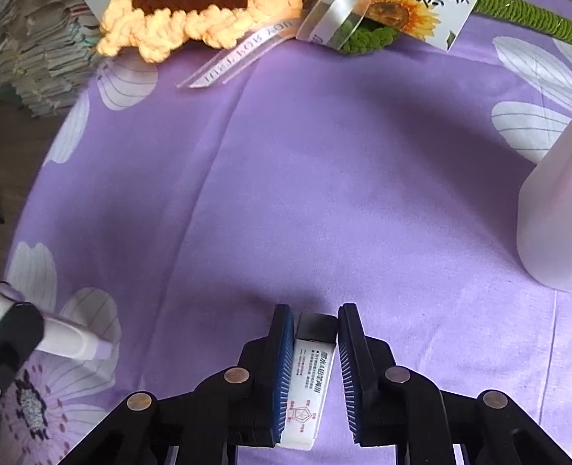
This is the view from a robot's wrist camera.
Prompt: Which is the more distant of point (493, 449) and point (266, 195)?
Response: Point (266, 195).

Prompt: In terms of depth, which comes first from the camera: point (456, 139) or point (83, 15)?
Response: Point (456, 139).

Prompt: the depth at point (552, 353)? A rough figure will do.
Response: 4 inches.

Prompt: I want to know how far point (493, 449) is from point (83, 15). A rough figure will do.
Response: 41 inches.

Prompt: Camera-wise, point (266, 40) or point (404, 436), which is closer?
Response: Point (404, 436).

